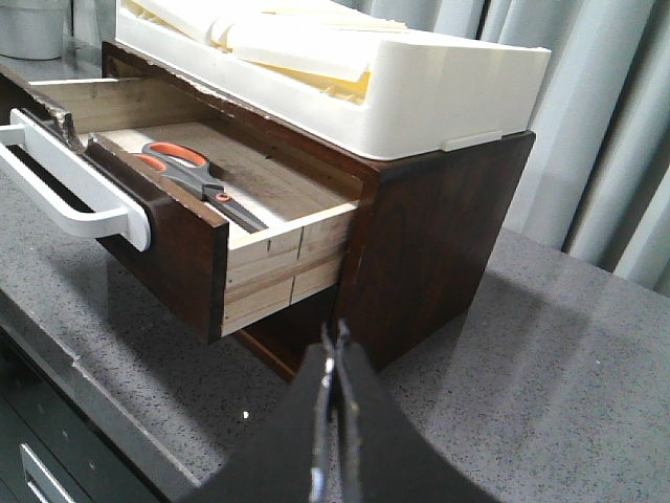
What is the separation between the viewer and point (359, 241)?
1.131 ft

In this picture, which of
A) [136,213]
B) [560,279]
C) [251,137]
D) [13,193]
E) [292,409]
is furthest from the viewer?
[560,279]

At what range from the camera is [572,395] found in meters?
0.490

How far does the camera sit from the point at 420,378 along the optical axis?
469 mm

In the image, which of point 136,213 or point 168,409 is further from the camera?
point 168,409

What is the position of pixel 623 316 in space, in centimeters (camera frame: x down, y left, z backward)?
(9.5, -35.4, -64.3)

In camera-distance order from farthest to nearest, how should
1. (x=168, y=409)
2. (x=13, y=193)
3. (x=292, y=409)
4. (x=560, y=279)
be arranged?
(x=560, y=279) > (x=13, y=193) > (x=168, y=409) > (x=292, y=409)

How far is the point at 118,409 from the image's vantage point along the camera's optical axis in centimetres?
38.6

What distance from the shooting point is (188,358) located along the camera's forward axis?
17.31 inches

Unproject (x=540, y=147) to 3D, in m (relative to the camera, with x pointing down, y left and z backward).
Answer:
(-0.133, -0.288, -0.737)

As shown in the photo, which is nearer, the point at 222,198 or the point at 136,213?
the point at 136,213

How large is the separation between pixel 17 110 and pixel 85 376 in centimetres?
20.6

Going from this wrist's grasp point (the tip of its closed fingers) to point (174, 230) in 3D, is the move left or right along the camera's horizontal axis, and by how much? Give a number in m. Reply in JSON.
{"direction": "left", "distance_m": 0.092}

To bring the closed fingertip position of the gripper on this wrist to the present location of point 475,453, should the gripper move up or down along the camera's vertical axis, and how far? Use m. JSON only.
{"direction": "down", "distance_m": 0.135}

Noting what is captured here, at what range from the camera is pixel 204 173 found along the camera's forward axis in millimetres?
437

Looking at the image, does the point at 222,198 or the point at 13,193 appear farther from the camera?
the point at 13,193

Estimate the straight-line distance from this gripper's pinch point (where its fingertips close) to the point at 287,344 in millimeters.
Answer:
313

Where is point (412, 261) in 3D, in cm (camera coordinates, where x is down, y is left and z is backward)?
(1.7, -5.9, -41.0)

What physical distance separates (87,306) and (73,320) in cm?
2.1

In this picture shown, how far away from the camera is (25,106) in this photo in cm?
37.3

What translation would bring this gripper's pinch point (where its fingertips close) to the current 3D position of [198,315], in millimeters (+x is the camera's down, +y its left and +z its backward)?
(11, 81, -174)

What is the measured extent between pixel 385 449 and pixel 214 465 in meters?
0.323

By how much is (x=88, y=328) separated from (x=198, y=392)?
122mm

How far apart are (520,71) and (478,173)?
8.8 cm

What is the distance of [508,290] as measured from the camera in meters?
0.647

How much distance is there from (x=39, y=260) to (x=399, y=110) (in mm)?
405

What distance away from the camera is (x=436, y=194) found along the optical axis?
388 mm
